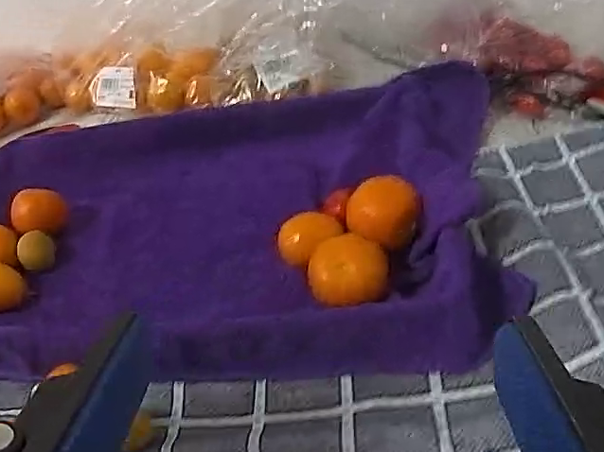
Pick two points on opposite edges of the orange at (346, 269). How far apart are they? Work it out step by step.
True size ≈ 4.1 cm
Opposite edges: (308, 269), (388, 269)
Size in the image = 388 - 308 = 80 px
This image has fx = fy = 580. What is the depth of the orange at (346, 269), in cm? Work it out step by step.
Distance = focal length · true size / size in the image = 580 · 4.1 / 80 = 29.7 cm
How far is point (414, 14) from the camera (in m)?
0.419
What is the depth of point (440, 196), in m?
0.309
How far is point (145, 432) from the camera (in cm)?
24.7
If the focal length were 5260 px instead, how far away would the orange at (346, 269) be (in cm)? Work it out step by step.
Distance = focal length · true size / size in the image = 5260 · 4.1 / 80 = 269.6 cm
